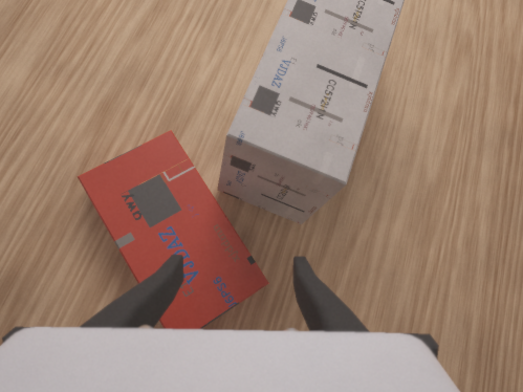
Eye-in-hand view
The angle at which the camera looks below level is 70°.
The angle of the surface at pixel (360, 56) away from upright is 90°.
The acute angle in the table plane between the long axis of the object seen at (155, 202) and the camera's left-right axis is 56°.
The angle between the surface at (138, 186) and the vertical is 90°.
